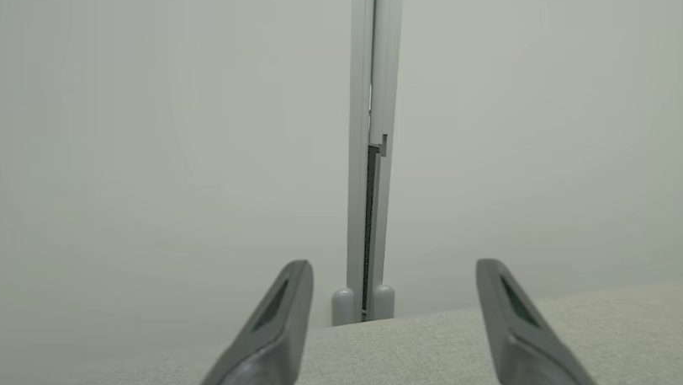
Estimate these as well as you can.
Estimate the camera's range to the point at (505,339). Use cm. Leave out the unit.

7.4

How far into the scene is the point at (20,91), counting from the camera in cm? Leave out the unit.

54.0

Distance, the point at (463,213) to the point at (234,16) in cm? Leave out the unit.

45.0

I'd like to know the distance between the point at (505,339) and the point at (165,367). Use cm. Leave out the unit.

32.4

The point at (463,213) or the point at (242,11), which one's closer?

point at (242,11)

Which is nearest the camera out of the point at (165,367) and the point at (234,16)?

point at (165,367)

